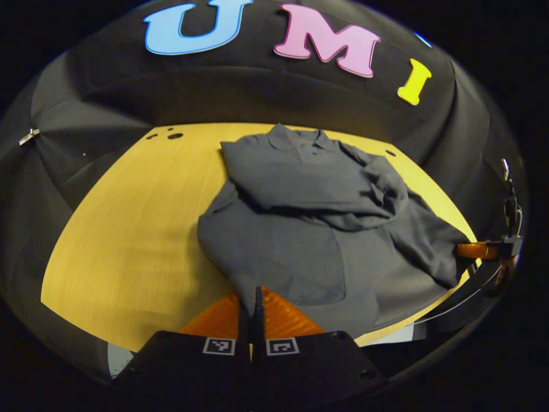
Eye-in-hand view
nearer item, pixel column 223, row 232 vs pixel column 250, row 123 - Pixel column 223, row 232.
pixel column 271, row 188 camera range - 32.0 cm.
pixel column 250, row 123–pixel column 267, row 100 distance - 12.7 cm.
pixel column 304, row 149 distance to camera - 50.5 cm.
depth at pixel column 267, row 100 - 53.0 cm.
